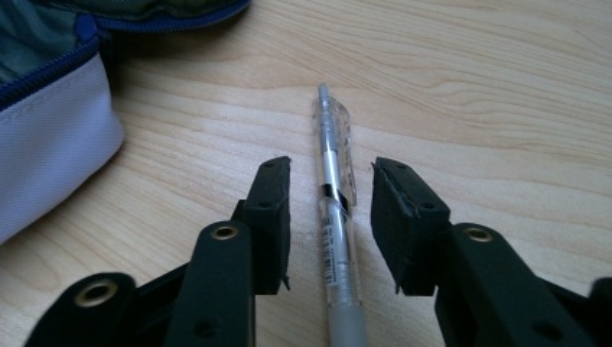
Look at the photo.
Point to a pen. <332, 180>
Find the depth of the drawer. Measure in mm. No drawer in this image.
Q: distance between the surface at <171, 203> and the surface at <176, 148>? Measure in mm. 26
